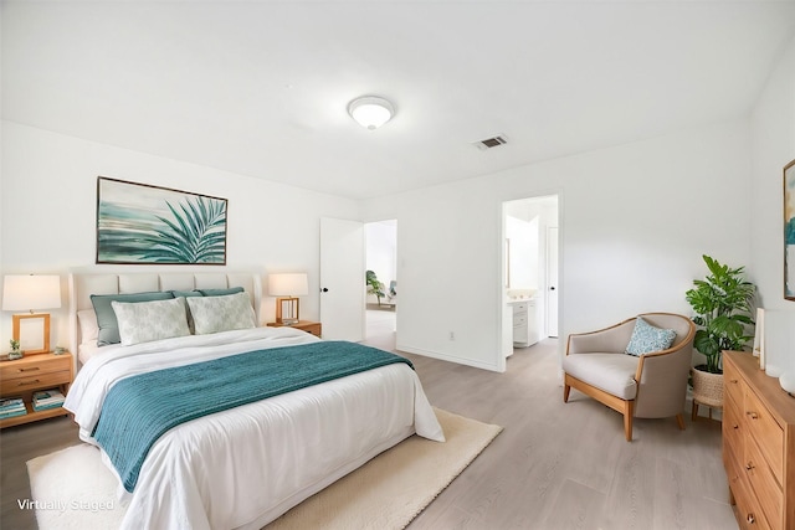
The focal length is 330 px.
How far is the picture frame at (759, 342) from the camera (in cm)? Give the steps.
Endpoints: (759, 307), (759, 367)
True span ≈ 32.6 cm
Apparent span = 367 - 307 = 60 px
Distance = focal length * true span / apparent span = 330 * 32.6 / 60 = 179.3 cm
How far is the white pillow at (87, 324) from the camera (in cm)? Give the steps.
Endpoints: (86, 309), (89, 342)
True span ≈ 29.2 cm
Apparent span = sqrt((89 - 86)^2 + (342 - 309)^2) = 33 px
Distance = focal length * true span / apparent span = 330 * 29.2 / 33 = 292.0 cm
